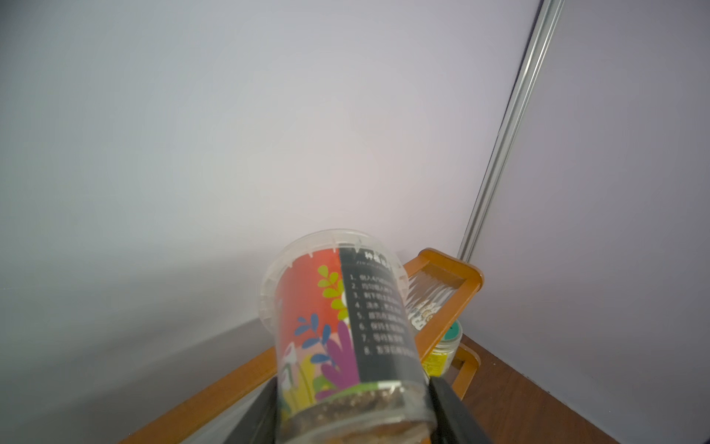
For this image, determine the depth of the spot at [271, 406].
A. 7.6 cm
B. 3.7 cm
Answer: A
What's the camera depth reading for the spot at [306, 276]?
A. 8.8 cm
B. 4.1 cm
C. 1.9 cm
Answer: A
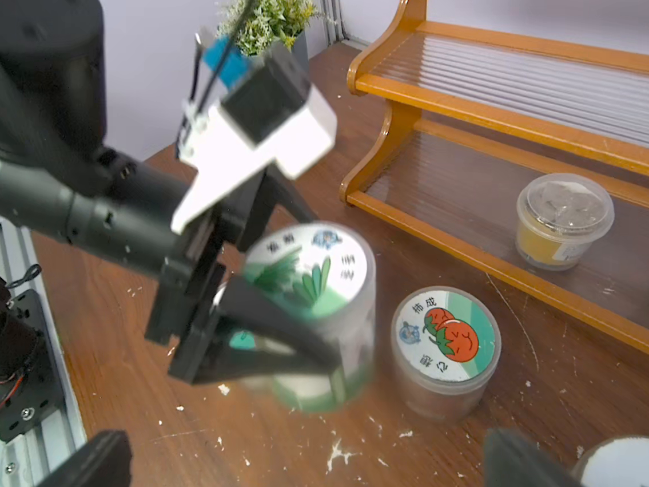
For this image, determine the depth of the spot at [529, 419].
A. 36.7 cm
B. 74.3 cm
Answer: A
What's the camera depth reading for the spot at [148, 261]?
A. 20.0 cm
B. 4.4 cm
C. 12.0 cm
D. 7.2 cm
Answer: A
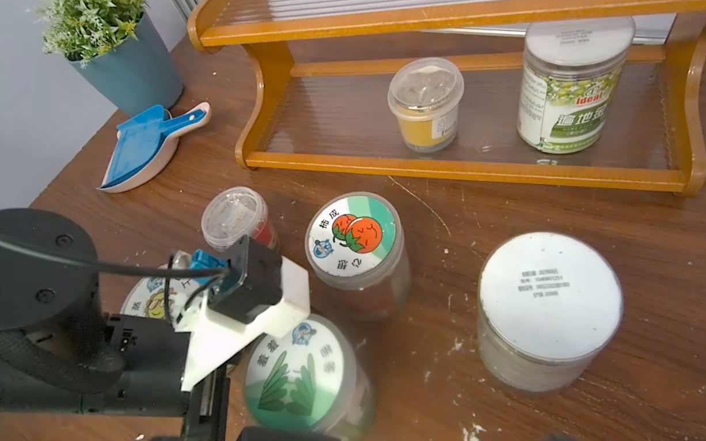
For this image, determine the depth of the spot at [147, 196].
A. 31.7 cm
B. 56.5 cm
Answer: B
What's the camera depth reading for the spot at [153, 330]?
A. 23.5 cm
B. 11.7 cm
Answer: A
